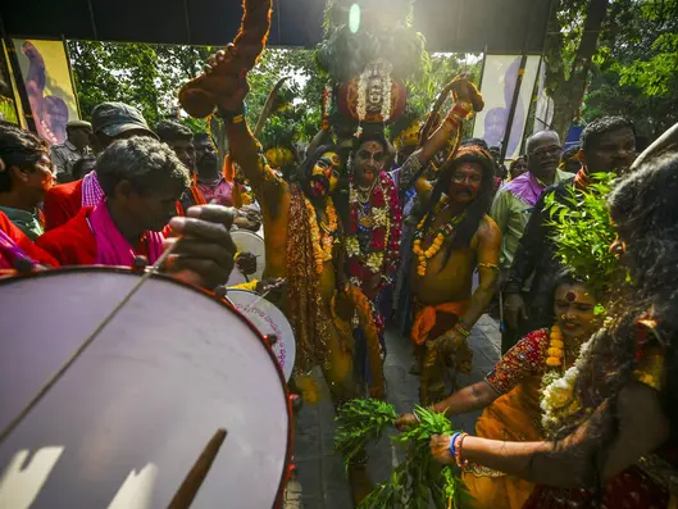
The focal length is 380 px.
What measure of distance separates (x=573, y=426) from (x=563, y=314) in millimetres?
937

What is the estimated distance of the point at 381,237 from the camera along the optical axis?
133 inches

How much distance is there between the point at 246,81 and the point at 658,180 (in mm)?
2114

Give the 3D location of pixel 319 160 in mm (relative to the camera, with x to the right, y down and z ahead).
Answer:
(-154, -762, 3119)

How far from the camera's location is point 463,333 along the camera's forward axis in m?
3.36

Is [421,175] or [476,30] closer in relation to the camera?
[421,175]

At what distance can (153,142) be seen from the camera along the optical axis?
1.91 meters

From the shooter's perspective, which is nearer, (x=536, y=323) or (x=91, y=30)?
(x=536, y=323)

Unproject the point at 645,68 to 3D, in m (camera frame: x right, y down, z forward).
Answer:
(10.60, -6.42, 12.94)

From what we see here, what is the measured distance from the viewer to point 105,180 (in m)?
1.86

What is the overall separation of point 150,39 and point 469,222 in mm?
7052

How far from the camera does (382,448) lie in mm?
3312

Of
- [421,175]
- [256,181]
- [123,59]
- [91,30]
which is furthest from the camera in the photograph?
[123,59]

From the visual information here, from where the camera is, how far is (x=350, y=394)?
322 centimetres

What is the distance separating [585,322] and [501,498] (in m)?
1.09

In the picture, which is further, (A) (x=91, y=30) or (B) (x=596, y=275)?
(A) (x=91, y=30)

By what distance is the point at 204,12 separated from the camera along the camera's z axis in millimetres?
7146

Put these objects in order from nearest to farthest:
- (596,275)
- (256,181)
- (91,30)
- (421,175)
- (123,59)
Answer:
(596,275) → (256,181) → (421,175) → (91,30) → (123,59)

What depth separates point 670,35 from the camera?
30.6 ft

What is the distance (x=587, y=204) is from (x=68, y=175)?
6.46 m

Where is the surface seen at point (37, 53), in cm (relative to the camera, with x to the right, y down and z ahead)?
(-520, -348, 674)

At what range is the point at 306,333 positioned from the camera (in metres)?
3.22

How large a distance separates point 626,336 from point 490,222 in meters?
2.40
